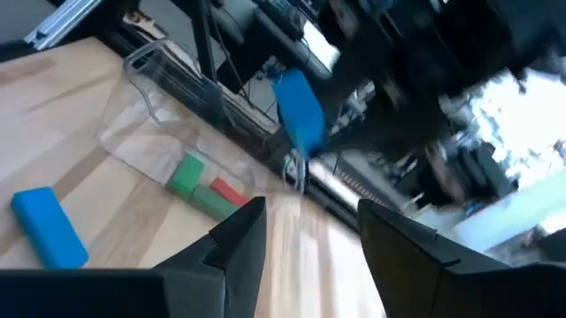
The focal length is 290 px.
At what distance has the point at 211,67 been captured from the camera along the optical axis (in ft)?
1.559

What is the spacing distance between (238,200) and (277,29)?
57.2 centimetres

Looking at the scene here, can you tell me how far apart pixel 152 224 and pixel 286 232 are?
227 millimetres

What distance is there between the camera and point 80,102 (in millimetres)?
348

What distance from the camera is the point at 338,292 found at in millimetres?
478

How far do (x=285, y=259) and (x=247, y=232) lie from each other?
15.17 inches

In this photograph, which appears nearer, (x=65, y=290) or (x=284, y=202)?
(x=65, y=290)

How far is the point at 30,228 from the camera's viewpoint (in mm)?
224

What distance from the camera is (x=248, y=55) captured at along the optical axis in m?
0.835

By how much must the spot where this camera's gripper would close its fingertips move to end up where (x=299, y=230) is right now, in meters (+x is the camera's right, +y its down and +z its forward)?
(0.008, 0.109, 0.404)

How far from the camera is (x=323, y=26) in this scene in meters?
0.238

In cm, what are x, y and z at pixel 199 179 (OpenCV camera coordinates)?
(-12.4, 2.7, 39.6)

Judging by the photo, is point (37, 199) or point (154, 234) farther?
point (154, 234)

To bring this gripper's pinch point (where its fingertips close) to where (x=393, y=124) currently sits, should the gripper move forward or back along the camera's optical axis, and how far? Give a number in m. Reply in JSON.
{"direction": "forward", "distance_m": 0.067}

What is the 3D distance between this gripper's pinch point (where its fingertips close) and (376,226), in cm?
2.8

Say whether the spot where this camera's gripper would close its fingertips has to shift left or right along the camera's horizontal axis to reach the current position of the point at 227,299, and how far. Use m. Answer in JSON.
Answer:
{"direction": "left", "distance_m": 0.024}

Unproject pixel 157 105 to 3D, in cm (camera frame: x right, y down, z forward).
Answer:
(-20.8, -8.6, 45.1)

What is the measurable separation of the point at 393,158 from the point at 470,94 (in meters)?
0.064

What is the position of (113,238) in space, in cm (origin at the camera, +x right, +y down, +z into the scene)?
(-17.0, 7.6, 27.4)

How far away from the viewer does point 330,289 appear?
0.469 meters

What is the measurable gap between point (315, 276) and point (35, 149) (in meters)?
0.397

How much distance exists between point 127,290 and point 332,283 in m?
0.496

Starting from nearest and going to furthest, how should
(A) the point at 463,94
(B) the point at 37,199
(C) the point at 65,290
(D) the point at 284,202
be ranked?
(C) the point at 65,290
(A) the point at 463,94
(B) the point at 37,199
(D) the point at 284,202

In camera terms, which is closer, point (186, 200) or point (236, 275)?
point (236, 275)

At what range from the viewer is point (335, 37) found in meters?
0.234

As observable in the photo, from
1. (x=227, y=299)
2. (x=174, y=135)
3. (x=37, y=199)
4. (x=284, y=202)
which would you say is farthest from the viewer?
(x=284, y=202)

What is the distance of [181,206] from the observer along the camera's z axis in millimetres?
360
